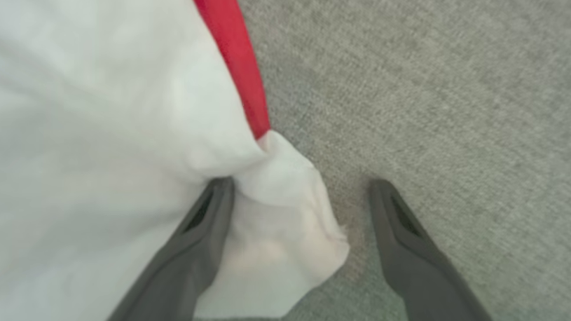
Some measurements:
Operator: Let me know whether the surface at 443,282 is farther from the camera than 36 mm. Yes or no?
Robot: yes
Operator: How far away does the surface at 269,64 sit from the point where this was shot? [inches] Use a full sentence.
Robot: From the viewpoint of this photo, the surface at 269,64 is 3.4 in away.
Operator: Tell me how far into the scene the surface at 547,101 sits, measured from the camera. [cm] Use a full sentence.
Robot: In camera coordinates, the surface at 547,101 has a depth of 8.9 cm.
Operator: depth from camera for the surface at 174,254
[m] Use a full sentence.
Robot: The surface at 174,254 sits 0.078 m from the camera.
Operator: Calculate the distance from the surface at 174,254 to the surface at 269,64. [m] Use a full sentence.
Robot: Going straight from the surface at 174,254 to the surface at 269,64 covers 0.051 m.
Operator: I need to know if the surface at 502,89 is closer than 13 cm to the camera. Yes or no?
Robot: yes
